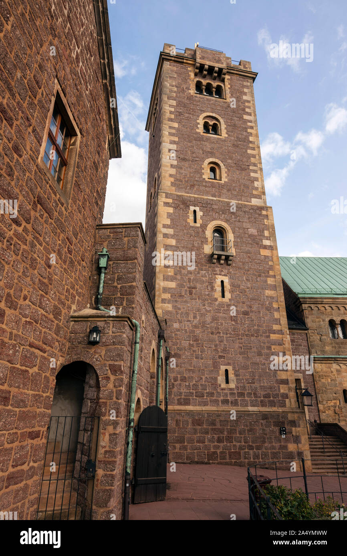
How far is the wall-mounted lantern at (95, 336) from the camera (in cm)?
564.8
